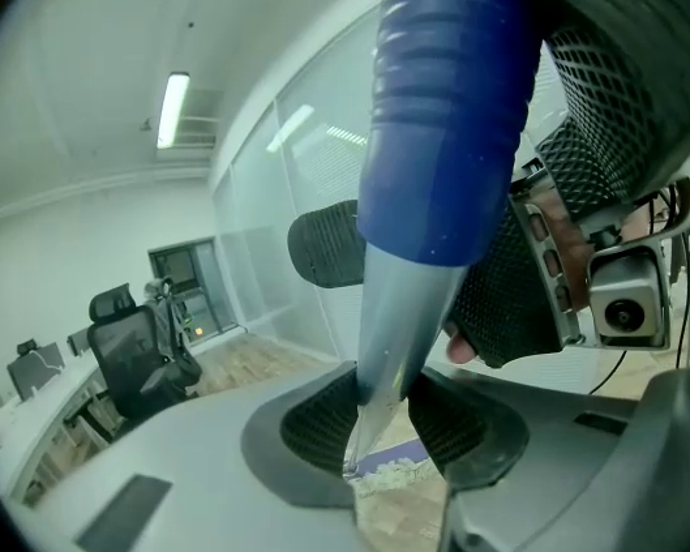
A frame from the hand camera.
1. What is the Euclidean distance between point (303, 322) and point (230, 291) (m)? Leave out the unit.
2.4
2. nearer the camera? point (248, 129) or point (230, 291)
point (248, 129)
3. From where this photo was taken, how far away is point (214, 174) (m)? Leave out the unit.
2.8
4. Please tell me the depth of point (325, 354) as seen from the camera. (Unit: m) Leave out the unit.
1.8
5. What's the distance to point (301, 295) from the camera position (m)? Leave out the unit.
1.8
6. What's the z-distance of point (296, 364) from the camera (m)? Leave out the unit.
2.0
7. Can you tell how far point (303, 322) is from the camera (m)? Leave out the unit.
1.9
8. Q: distance between point (248, 129) and point (301, 295) (m)? Leave out the unit.
1.8
